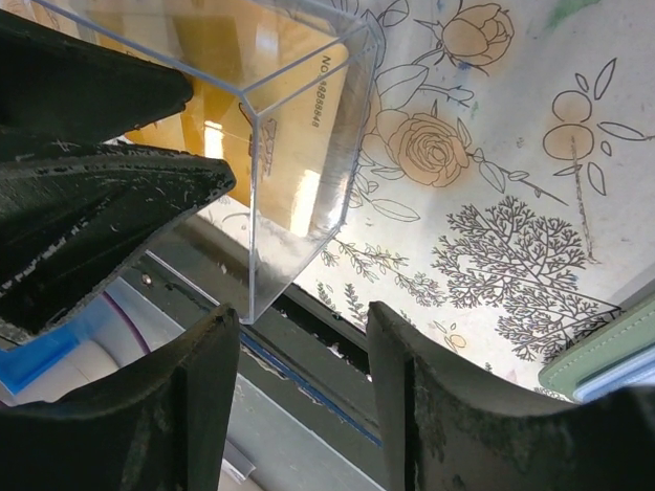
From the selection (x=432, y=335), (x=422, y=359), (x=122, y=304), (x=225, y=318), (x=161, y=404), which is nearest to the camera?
(x=161, y=404)

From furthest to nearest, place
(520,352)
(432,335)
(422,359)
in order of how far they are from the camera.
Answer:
(432,335)
(520,352)
(422,359)

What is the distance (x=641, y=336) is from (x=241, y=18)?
167 millimetres

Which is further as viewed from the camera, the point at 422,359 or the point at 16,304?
the point at 16,304

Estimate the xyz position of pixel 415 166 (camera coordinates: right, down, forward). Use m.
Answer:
(0.031, -0.028, 0.163)

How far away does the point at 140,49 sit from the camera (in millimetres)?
182

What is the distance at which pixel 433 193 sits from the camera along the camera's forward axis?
165 mm

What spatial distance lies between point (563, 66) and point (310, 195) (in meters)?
0.10

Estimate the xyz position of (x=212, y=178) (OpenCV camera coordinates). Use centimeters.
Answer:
(-3.6, -2.1, 14.1)

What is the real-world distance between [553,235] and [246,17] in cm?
12.6

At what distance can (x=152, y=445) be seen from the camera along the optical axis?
6.5cm

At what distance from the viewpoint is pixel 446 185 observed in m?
0.16

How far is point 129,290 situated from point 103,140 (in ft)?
0.90

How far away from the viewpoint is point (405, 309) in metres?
0.21

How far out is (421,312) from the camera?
0.21 meters

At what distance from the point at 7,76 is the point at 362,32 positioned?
0.12 meters

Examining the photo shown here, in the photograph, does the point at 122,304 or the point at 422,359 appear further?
the point at 122,304

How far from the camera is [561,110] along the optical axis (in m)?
0.13

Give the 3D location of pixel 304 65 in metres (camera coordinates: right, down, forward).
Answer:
(-0.008, -0.058, 0.146)

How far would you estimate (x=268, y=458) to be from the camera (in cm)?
47.4

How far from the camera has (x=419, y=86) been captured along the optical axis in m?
0.14

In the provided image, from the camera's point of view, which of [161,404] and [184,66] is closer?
[161,404]

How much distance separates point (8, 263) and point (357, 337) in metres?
0.17
